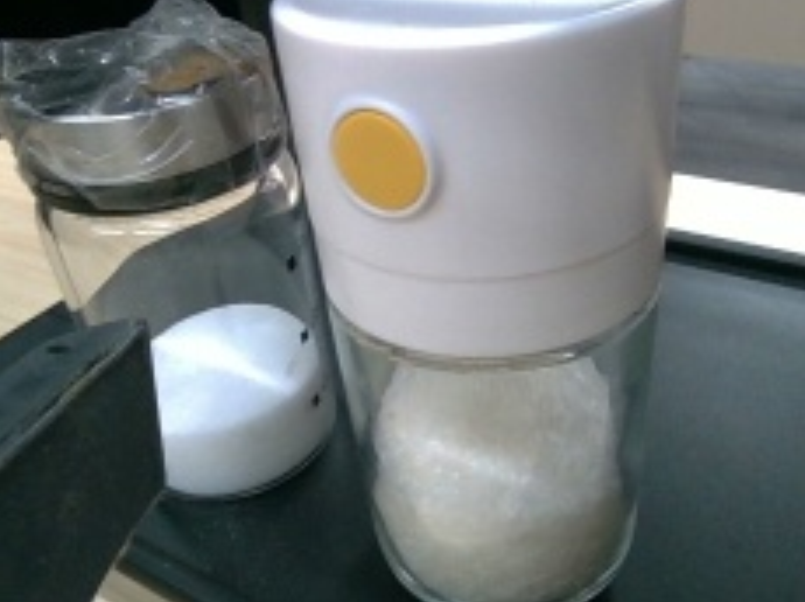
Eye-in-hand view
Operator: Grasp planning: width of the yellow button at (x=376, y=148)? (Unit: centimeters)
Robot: Probably around 1.4 centimeters.
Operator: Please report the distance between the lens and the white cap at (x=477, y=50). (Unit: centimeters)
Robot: Estimated at 8.9 centimeters.
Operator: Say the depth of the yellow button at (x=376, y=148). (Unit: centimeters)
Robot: It's 9.8 centimeters away.
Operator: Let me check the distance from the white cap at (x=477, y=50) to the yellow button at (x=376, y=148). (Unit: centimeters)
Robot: My estimate is 1.8 centimeters.
